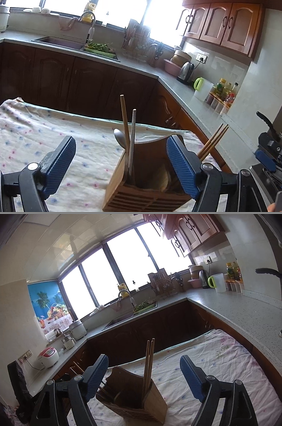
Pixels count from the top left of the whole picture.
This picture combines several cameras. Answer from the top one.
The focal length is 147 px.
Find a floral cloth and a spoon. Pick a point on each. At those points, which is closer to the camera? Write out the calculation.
Floral cloth: at (19, 140), depth ≈ 29.8 cm
Spoon: at (120, 138), depth ≈ 20.3 cm
Compare the depths: 20.3 < 29.8
Answer: spoon
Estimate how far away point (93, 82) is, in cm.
119.8
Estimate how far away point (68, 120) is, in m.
0.437
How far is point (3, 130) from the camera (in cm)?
29.6
